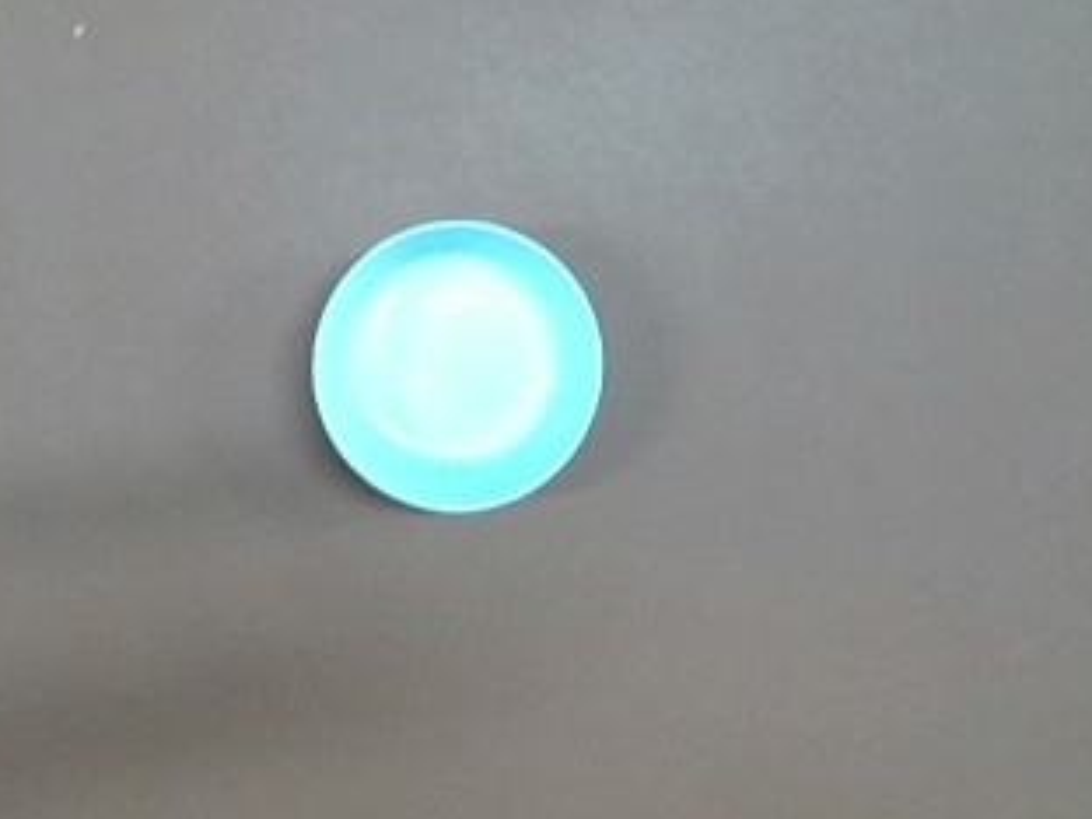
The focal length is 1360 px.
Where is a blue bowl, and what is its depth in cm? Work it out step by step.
Location: (456, 344)
Edges: (456, 222), (456, 512)
Size in the image = 512 - 222 = 290 px
Actual size ~ 12.3 cm
Distance from the camera = focal length * actual size / size in the image = 1360 * 12.3 / 290 = 57.7 cm
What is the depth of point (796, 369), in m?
0.605
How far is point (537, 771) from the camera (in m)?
0.632
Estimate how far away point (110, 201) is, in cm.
58.9
